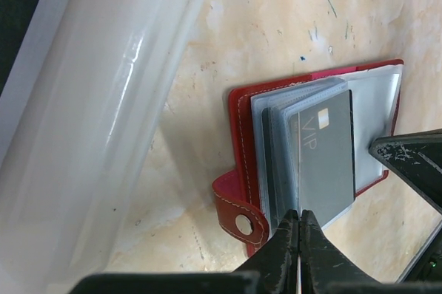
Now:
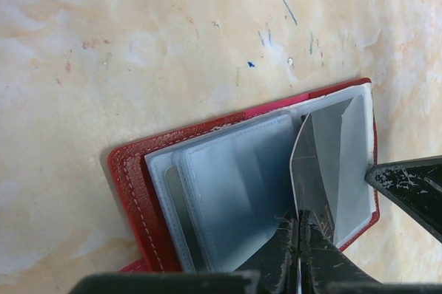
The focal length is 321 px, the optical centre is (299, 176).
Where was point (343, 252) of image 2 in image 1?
[361, 194]
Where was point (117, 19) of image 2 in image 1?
[219, 44]
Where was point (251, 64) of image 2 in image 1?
[302, 58]
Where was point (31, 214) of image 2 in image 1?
[179, 184]
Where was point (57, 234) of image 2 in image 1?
[192, 195]
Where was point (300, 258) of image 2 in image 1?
on the gripper
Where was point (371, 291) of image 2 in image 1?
on the gripper
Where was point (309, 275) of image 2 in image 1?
on the gripper
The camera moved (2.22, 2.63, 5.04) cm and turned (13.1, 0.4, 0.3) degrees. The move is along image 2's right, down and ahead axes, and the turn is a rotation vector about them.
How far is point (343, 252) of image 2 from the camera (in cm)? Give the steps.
Match in image 1: (361, 194)
Lens distortion: small
Corrected for the turn = (361, 194) rotated by (-13.1, -0.4, -0.3) degrees = (361, 270)
Parallax in x = 361 - 343 = 18 px
Pixels from centre = 361 - 299 = 62 px
Depth = (focal length * move right - pixels from centre * move ahead) / parallax = (321 * 2.22 - 62 * 5.04) / 18 = (712.62 - 312.48) / 18 = 400.14 / 18 = 22.2 cm
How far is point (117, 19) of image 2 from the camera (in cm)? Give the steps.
Match in image 1: (219, 44)
Lens distortion: small
Corrected for the turn = (219, 44) rotated by (-13.1, -0.4, -0.3) degrees = (221, 124)
Parallax in y = 124 - 19 = 105 px
Pixels from centre = 124 - 176 = -52 px
Depth = (focal length * move down - pixels from centre * move ahead) / parallax = (321 * 2.63 - (-52) * 5.04) / 105 = (844.23 - (-262.08)) / 105 = 1106.31 / 105 = 10.5 cm
